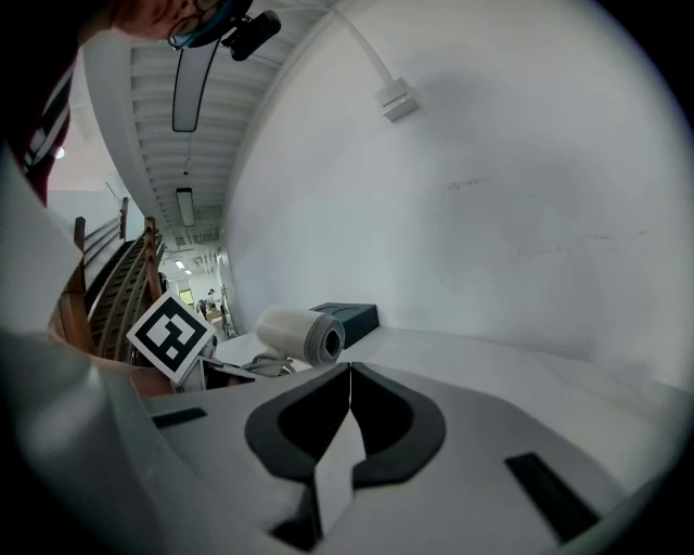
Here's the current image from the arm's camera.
The distance from the camera to the hair dryer is 187mm.
The span of the hair dryer from edge to edge is 65mm.
